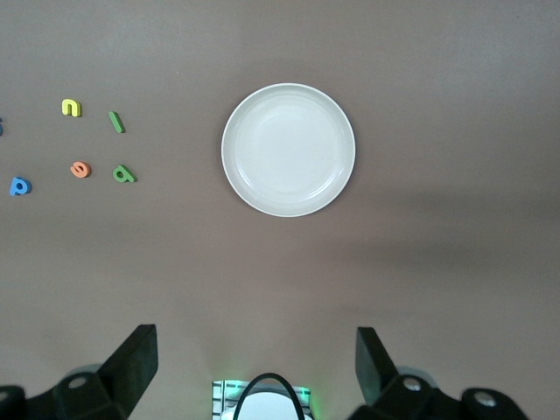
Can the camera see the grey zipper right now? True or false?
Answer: false
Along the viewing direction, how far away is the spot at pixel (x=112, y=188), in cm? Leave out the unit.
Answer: 55.0
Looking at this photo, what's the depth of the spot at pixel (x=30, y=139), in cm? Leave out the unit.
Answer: 52.8
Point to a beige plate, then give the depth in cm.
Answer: (x=288, y=148), 51.8 cm
